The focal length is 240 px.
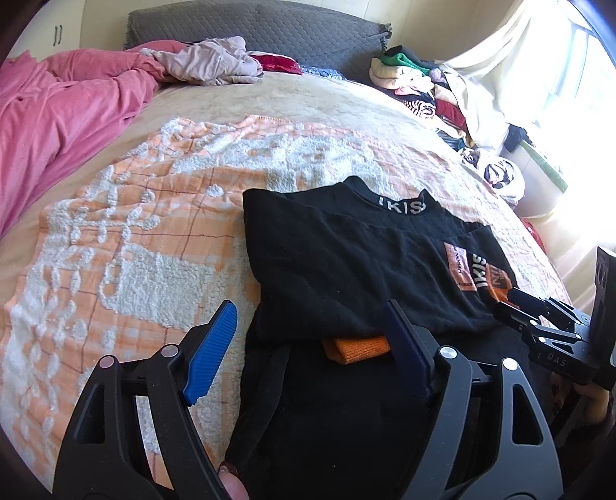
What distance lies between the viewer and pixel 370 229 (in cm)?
25.7

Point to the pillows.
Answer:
[269, 34]

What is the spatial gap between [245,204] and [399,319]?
0.193 metres

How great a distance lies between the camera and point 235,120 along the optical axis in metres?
0.471

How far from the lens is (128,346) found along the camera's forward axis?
0.135m

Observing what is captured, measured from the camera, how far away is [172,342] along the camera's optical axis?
5.88 inches

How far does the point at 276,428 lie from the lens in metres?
0.115

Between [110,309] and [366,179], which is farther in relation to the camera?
[366,179]

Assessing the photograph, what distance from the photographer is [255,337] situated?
16.3 centimetres

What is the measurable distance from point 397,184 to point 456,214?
5.08 inches

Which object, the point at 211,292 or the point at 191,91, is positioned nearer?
the point at 211,292

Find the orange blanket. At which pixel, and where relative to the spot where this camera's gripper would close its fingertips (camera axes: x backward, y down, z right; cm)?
(127, 246), offset (-5.8, -3.4, -18.1)

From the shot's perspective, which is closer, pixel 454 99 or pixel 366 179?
pixel 366 179

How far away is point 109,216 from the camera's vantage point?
0.655 feet

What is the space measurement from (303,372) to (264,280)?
0.249 ft

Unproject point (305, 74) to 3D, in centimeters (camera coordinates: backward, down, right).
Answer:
(-124.4, -109.9, -1.3)

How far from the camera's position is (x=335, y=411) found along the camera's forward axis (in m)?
0.131

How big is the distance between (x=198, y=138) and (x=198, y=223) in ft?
0.681

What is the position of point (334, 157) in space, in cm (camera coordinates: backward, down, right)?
(-39.9, -15.5, 4.8)
